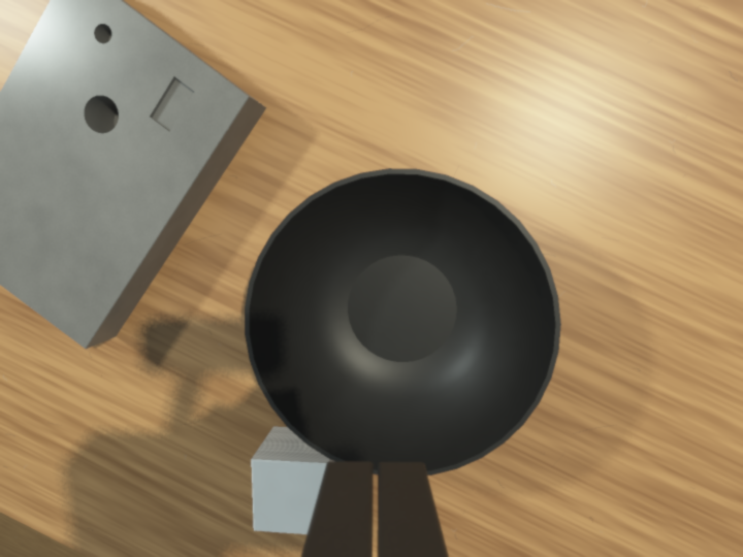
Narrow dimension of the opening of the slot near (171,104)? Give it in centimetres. 1.6
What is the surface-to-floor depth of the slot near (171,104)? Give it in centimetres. 0.3
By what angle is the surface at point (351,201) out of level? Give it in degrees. 62
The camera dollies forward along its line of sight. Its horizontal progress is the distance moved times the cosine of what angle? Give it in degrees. 80
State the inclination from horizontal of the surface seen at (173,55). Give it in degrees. 0
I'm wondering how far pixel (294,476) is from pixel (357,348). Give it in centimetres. 9.5
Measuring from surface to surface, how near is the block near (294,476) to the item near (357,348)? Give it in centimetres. 1.4
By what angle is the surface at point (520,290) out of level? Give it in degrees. 57
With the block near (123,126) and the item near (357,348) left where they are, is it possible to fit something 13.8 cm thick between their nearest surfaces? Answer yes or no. No
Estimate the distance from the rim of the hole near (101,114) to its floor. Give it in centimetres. 3.2
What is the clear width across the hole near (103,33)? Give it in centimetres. 1.2
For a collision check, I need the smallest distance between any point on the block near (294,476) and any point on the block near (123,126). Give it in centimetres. 13.9
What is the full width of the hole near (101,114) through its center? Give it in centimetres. 2.4
